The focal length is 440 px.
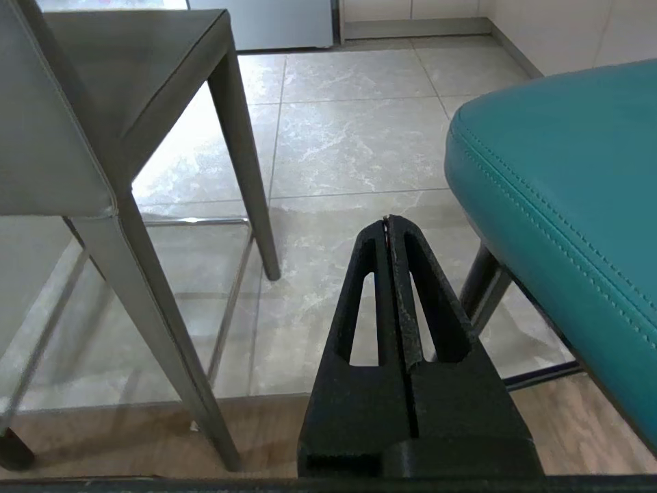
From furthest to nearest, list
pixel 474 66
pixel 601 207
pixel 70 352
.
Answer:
1. pixel 474 66
2. pixel 70 352
3. pixel 601 207

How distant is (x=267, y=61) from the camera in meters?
1.983

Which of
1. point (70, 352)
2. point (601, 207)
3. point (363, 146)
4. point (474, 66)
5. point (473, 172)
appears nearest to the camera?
point (601, 207)

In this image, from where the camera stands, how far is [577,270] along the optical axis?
21.3 centimetres

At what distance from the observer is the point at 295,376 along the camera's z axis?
83.7 centimetres

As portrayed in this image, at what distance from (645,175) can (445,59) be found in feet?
6.116

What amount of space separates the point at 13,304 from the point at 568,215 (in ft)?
3.498

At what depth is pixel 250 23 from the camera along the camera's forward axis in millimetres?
1954

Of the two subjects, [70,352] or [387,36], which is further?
[387,36]

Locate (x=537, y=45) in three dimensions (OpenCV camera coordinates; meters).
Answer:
(0.759, -0.728, 1.552)

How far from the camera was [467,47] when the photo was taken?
1.971 metres

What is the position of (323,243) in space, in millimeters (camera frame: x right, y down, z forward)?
(-11, -7, 1100)

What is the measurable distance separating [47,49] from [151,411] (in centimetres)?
67.7

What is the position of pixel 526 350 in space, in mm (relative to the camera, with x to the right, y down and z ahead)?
(390, 204, 843)

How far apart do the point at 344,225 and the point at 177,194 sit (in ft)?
1.642

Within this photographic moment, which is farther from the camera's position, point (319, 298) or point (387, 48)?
point (387, 48)

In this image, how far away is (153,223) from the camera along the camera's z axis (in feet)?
3.802

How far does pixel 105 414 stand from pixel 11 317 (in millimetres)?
324

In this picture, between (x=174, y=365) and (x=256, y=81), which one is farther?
(x=256, y=81)

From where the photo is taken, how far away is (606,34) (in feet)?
3.790

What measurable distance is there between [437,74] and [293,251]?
3.728 feet

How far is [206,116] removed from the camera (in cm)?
161.6

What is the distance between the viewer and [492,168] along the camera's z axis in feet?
0.917
